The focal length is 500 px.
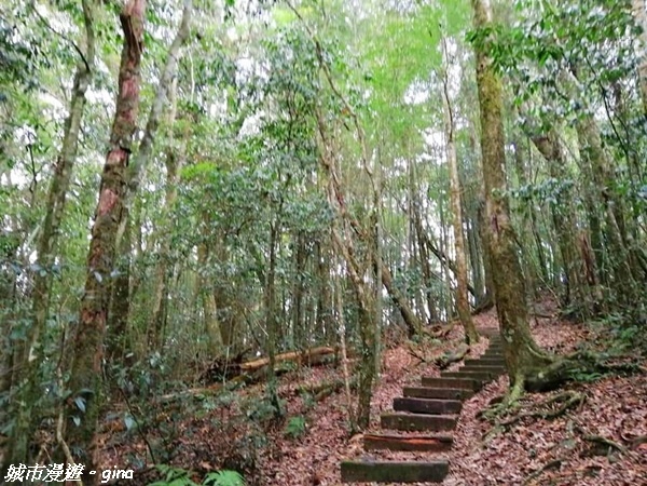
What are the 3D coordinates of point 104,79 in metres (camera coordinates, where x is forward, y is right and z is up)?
(6.67, -2.90, 2.16)

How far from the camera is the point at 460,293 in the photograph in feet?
33.3

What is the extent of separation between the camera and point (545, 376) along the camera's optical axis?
5.73 m

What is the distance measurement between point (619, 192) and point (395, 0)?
898cm

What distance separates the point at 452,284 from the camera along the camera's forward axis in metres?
17.0

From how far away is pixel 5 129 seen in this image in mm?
6379

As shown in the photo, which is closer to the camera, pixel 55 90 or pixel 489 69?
pixel 489 69

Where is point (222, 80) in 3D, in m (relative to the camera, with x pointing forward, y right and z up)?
(7.14, -1.43, 2.30)

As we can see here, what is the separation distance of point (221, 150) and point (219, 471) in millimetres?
6330

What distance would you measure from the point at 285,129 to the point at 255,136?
2.25 ft

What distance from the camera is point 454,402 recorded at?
6426 mm

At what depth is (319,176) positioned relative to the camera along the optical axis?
8969mm

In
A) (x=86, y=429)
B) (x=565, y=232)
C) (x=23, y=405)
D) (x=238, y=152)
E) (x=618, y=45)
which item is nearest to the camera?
(x=86, y=429)

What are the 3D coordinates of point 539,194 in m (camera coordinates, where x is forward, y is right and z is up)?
(6.12, 2.62, 0.58)

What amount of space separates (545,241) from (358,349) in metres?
8.73

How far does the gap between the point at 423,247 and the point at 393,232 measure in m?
1.15

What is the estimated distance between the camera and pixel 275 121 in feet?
25.1

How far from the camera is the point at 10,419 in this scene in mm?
4652

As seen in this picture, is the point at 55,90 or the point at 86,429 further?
the point at 55,90

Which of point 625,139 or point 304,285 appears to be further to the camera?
point 304,285

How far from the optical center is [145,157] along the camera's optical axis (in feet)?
15.2

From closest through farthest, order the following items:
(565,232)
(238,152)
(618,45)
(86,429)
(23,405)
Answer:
1. (86,429)
2. (23,405)
3. (618,45)
4. (238,152)
5. (565,232)

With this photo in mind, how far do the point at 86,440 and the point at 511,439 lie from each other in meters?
3.80
